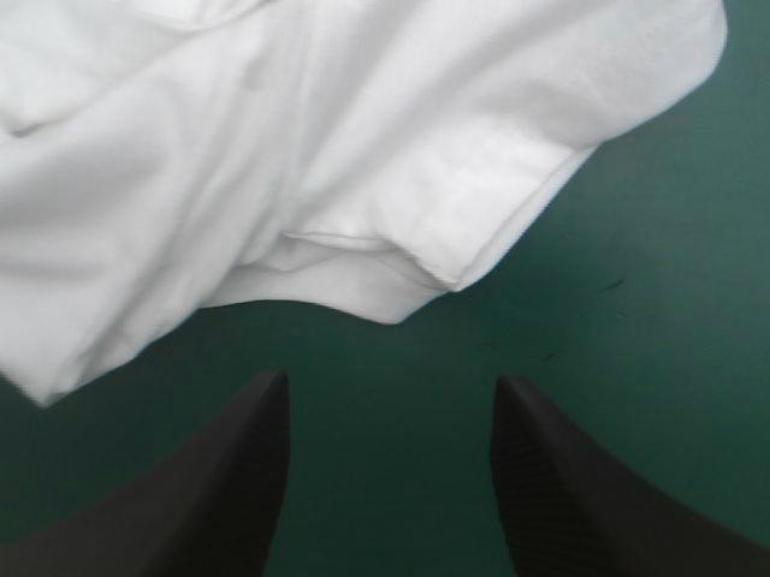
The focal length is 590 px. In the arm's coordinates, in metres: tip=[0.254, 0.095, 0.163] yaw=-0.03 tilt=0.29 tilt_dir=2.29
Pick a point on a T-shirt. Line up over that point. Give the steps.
T-shirt: pixel (345, 155)
Where the gripper would land: (435, 321)
Error right in the picture: about -0.030 m
Error up in the picture: about 0.055 m
Picture right, in the arm's axes = (cos(yaw), sin(yaw)) = (cos(-0.03), sin(-0.03)) = (1.000, -0.030)
Picture up, in the arm's axes = (-sin(yaw), cos(yaw)) = (0.030, 1.000)
Move = error right * picture right + error up * picture up = -0.030 * (1.000, -0.030) + 0.055 * (0.030, 1.000) = (-0.028, 0.056) m
Goal = tip + move = (0.254, 0.095) + (-0.028, 0.056) = (0.226, 0.151) m
Distance to move = sqrt((-0.028)^2 + 0.056^2) = 0.063 m
Lined up to begin with (within 0.02 m)? 0.063 >= 0.02, so no
